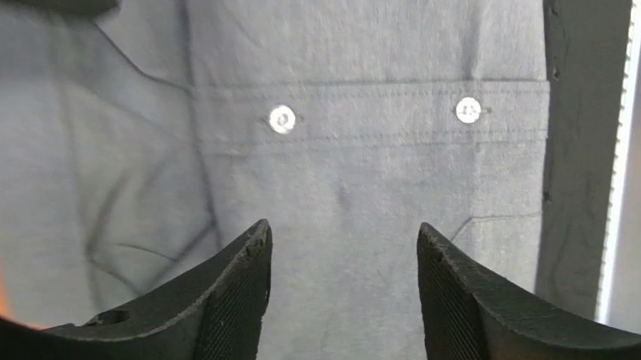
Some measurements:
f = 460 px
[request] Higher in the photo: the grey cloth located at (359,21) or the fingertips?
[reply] the grey cloth located at (359,21)
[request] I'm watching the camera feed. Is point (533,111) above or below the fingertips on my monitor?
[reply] above
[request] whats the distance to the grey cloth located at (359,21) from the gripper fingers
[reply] 4.2 inches
